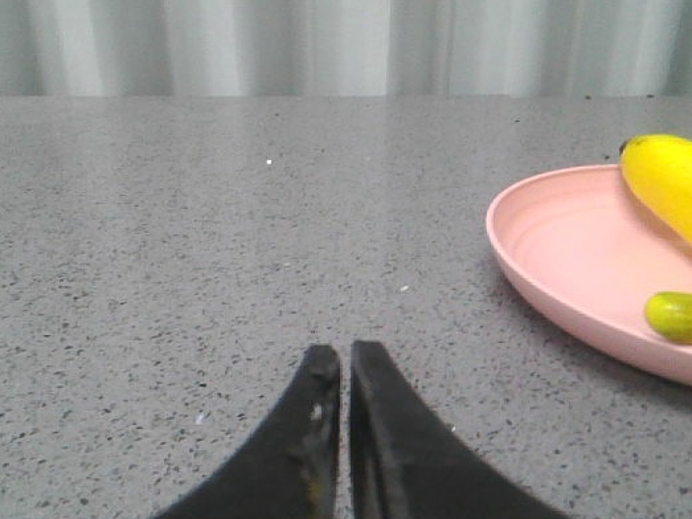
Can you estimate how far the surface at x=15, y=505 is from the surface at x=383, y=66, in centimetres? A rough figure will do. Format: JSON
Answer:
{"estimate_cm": 55}
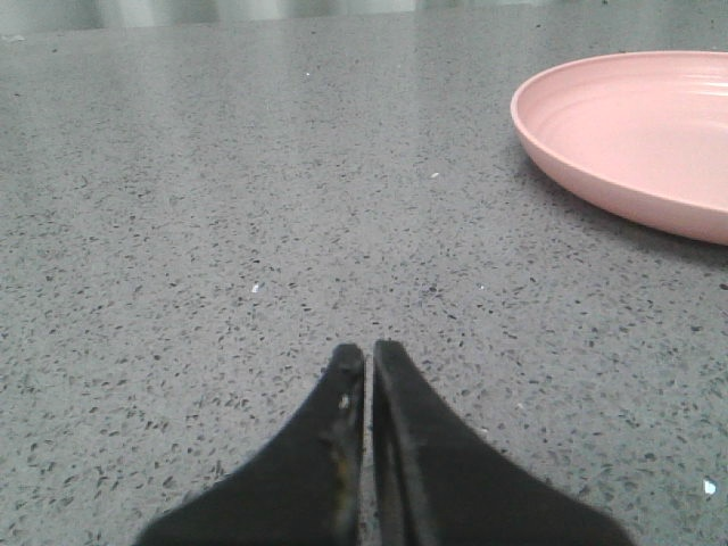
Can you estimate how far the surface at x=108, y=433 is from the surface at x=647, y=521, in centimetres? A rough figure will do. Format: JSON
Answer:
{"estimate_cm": 15}
